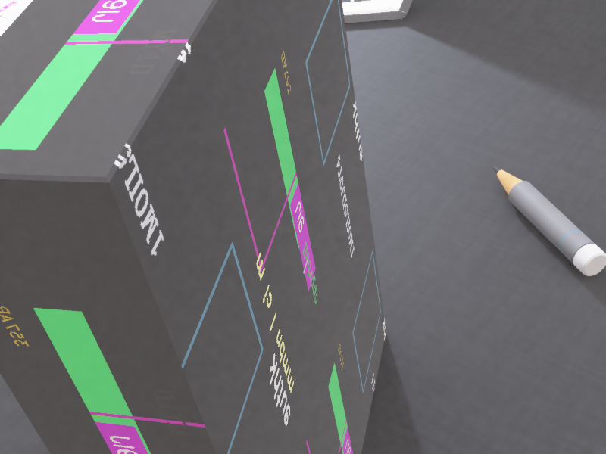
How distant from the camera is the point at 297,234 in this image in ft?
0.991

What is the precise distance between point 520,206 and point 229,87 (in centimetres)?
34.6

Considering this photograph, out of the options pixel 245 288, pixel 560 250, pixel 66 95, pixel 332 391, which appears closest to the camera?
pixel 66 95

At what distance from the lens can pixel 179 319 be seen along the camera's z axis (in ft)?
0.673

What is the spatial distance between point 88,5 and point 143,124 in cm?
6.3

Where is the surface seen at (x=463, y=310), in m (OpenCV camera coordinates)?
(0.093, 0.049, 0.495)

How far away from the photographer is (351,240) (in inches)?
15.31

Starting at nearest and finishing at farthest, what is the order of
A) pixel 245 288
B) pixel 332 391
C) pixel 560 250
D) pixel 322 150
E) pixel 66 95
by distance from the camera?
pixel 66 95
pixel 245 288
pixel 322 150
pixel 332 391
pixel 560 250

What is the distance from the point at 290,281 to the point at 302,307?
20mm

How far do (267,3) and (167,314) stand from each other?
4.28 inches

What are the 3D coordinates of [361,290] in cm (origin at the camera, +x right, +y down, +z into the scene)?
(2.9, 3.1, 41.7)

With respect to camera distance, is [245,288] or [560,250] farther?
[560,250]

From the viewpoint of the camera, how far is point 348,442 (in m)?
0.402

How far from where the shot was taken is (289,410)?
0.302 m

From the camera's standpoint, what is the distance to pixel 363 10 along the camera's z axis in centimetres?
74.9

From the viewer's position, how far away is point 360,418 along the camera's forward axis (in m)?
0.428

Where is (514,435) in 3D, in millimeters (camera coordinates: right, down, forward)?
(107, 105, 430)

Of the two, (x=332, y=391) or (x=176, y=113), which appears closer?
(x=176, y=113)

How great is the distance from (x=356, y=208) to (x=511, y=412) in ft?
0.459

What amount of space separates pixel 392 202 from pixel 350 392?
0.657 ft

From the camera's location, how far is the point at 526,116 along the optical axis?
0.621m

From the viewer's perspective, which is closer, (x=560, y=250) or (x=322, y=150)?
(x=322, y=150)

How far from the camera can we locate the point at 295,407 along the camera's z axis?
310 mm
